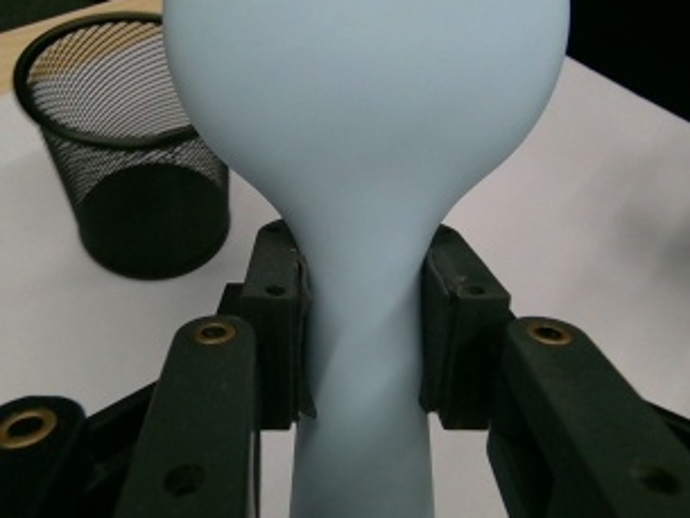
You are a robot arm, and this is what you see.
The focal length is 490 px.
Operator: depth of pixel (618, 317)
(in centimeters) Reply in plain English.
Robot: From where the picture was taken, pixel (618, 317) is about 30.2 cm away.
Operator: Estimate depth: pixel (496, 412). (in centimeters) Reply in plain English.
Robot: Pixel (496, 412) sits 7.9 cm from the camera.
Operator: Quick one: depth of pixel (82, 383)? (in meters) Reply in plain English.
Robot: The range from the camera to pixel (82, 383) is 0.219 m.
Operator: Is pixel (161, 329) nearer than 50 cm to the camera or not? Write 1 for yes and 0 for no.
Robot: 1
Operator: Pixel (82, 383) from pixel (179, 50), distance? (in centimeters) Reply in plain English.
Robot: From pixel (82, 383) to pixel (179, 50) it is 19.3 cm.
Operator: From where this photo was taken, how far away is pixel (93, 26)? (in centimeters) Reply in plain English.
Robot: The camera is separated from pixel (93, 26) by 21.6 cm.
